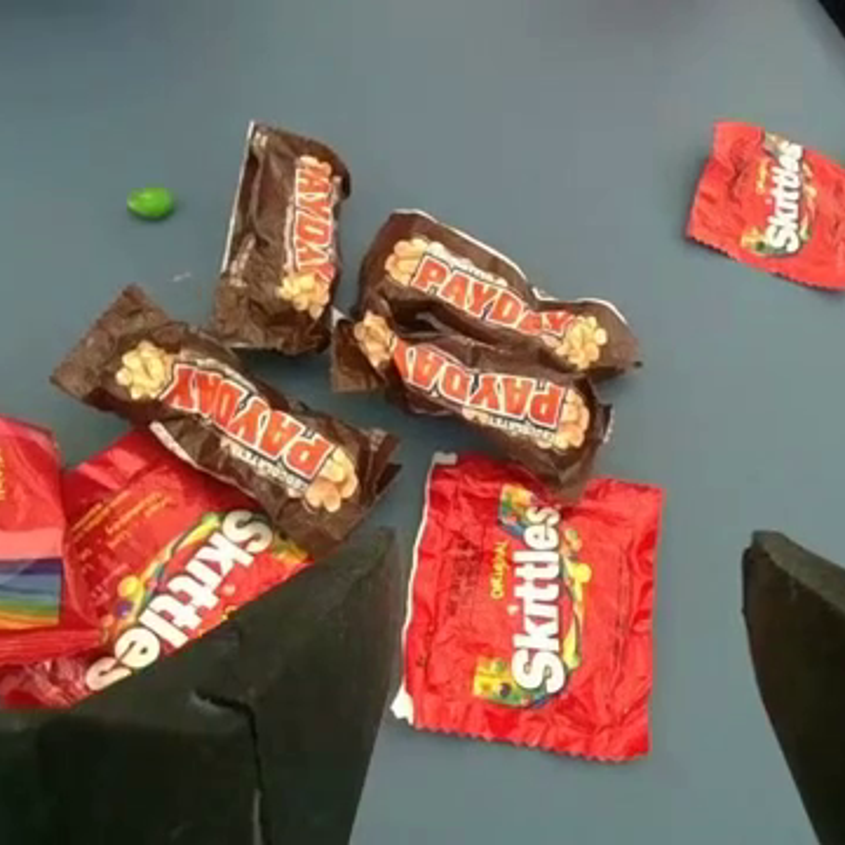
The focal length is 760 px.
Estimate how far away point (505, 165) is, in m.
0.32
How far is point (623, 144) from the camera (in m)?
0.34
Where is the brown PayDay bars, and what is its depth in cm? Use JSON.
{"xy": [468, 353], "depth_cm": 23.2}
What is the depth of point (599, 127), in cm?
34.5
